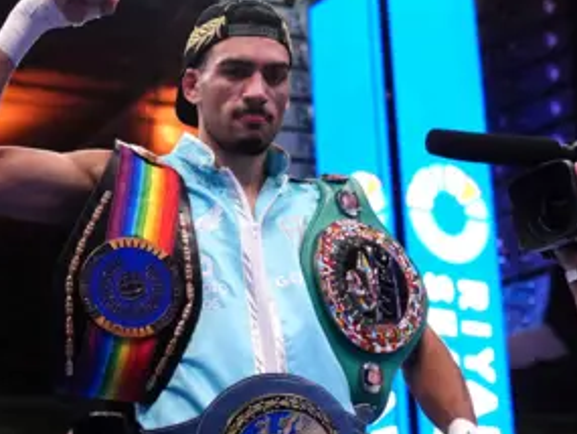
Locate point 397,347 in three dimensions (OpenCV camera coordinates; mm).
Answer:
(185, 221, 2229)

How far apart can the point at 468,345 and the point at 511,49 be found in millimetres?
2259

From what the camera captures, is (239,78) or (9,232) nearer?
(239,78)

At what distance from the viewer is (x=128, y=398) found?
2.08 m

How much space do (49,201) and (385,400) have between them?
2.15 feet

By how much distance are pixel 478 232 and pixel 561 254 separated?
13.6 feet

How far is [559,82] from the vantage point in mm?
7646

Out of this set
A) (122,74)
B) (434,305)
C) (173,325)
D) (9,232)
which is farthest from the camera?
(9,232)

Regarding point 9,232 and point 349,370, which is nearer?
point 349,370

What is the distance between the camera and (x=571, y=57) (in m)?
7.56

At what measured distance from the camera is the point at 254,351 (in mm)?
2100

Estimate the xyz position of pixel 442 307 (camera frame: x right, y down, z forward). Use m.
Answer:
(0.74, 0.44, 6.36)

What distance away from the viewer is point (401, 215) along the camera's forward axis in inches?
248

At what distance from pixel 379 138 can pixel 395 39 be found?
563 mm

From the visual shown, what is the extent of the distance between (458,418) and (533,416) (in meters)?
13.6

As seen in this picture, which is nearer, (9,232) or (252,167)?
(252,167)

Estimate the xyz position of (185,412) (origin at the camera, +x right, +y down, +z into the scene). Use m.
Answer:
(-0.16, 0.31, 2.05)

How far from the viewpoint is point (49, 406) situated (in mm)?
13863

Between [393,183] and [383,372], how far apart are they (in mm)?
4174

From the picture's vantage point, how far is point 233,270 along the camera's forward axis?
2.18 metres

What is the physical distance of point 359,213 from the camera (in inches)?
93.0

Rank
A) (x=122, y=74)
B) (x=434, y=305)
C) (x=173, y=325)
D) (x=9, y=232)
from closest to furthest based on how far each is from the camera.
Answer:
(x=173, y=325)
(x=434, y=305)
(x=122, y=74)
(x=9, y=232)

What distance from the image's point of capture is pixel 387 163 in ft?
21.0
